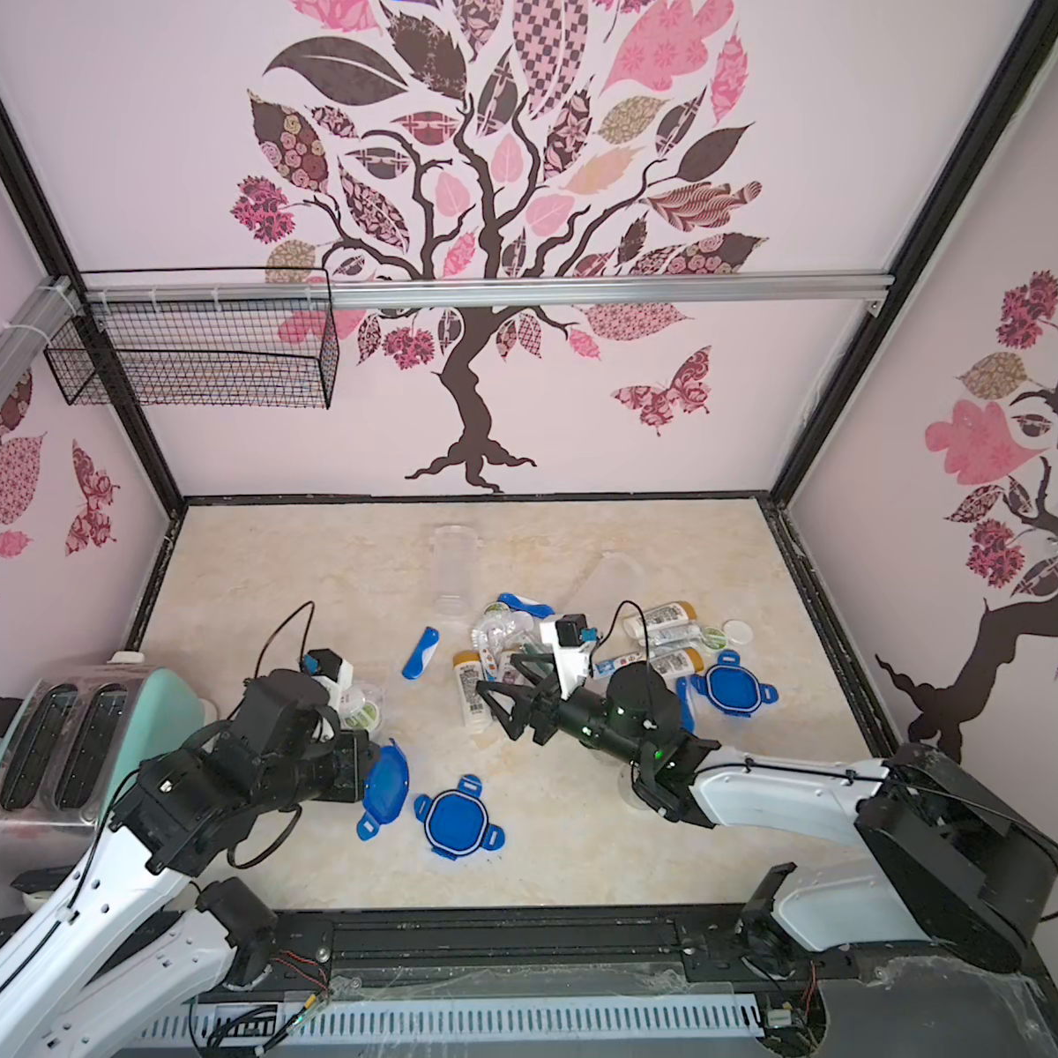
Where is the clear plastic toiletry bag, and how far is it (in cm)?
(499, 629), 102.0 cm
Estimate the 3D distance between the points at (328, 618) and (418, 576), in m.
0.173
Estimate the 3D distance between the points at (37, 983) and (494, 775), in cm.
58.4
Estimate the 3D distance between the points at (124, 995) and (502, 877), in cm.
43.8
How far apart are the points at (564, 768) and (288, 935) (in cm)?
41.3
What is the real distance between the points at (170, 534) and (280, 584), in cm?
30.4
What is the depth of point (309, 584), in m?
1.113
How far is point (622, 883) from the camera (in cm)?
80.8
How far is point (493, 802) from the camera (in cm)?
87.3
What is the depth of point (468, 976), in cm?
73.8
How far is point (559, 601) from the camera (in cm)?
107.5
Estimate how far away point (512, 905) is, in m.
0.795
